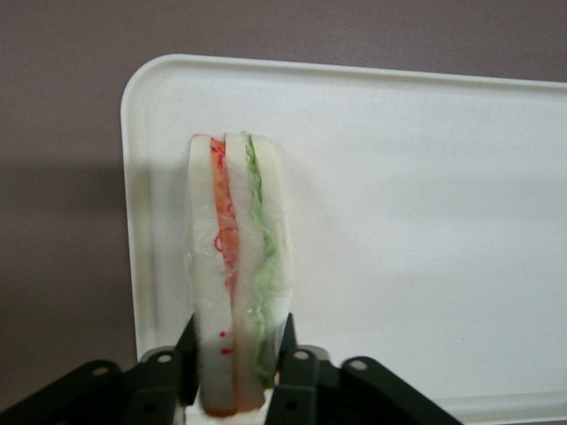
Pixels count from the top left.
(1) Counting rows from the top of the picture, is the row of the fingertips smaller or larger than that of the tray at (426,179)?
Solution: Larger.
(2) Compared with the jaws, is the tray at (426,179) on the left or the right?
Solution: Right.
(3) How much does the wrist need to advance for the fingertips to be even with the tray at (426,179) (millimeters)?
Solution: Around 90 mm.
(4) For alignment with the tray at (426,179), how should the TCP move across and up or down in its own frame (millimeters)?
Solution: Right: 112 mm, up: 65 mm.
